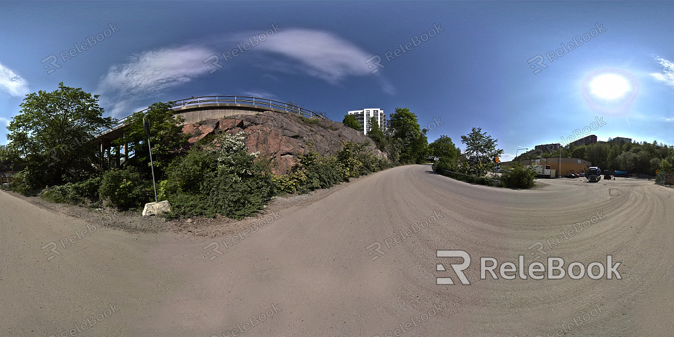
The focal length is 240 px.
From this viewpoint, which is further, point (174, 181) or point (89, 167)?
point (89, 167)

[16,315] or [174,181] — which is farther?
[174,181]

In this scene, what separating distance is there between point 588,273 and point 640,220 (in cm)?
608

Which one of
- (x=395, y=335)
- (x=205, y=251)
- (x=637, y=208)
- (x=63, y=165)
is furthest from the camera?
(x=63, y=165)

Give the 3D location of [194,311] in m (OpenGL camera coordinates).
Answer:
(-1.86, -1.86, -3.14)

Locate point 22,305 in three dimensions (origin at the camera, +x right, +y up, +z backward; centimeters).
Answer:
(-423, -185, -325)

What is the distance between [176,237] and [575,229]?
10.2 metres

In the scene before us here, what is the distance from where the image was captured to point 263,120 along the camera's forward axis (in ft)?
48.4

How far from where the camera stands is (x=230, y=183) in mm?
8172

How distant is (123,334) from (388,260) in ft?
12.3

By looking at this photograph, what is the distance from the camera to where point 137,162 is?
37.2 feet

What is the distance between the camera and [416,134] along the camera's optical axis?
48.9 m

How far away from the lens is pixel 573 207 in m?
9.27

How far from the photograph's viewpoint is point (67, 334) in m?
2.80

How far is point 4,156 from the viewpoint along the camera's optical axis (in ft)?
36.5

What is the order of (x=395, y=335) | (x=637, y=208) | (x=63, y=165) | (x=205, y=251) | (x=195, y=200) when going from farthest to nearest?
(x=63, y=165), (x=637, y=208), (x=195, y=200), (x=205, y=251), (x=395, y=335)

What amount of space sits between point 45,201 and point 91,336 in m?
11.8

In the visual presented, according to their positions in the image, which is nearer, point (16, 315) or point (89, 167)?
point (16, 315)

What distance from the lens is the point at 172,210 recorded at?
7465 mm

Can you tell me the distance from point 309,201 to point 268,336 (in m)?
6.85

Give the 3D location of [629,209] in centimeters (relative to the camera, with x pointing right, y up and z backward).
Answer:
(1097, -152, -905)

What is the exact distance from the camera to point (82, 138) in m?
12.1

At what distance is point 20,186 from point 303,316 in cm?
1705
